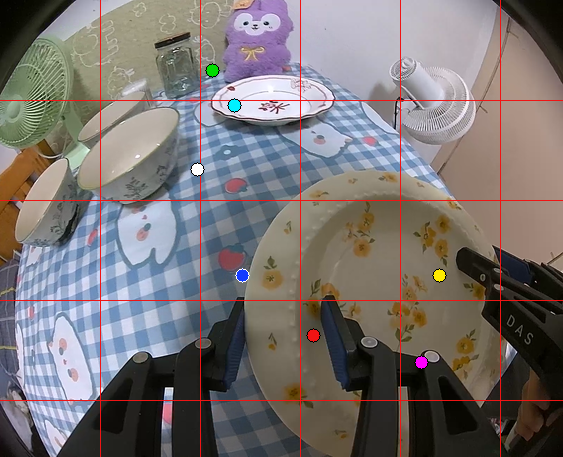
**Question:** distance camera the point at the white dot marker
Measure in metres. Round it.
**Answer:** Approx. 0.22 meters

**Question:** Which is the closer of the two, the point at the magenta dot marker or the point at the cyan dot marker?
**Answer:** The point at the magenta dot marker

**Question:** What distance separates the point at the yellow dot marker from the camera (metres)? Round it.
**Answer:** Approx. 0.14 meters

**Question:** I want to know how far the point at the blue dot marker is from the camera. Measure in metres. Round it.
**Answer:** Approx. 0.17 meters

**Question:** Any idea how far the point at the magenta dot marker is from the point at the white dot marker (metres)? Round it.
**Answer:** Approx. 0.26 meters

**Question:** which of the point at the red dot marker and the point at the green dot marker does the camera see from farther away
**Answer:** The point at the green dot marker

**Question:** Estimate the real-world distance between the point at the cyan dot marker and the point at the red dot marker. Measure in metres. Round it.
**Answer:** Approx. 0.32 meters

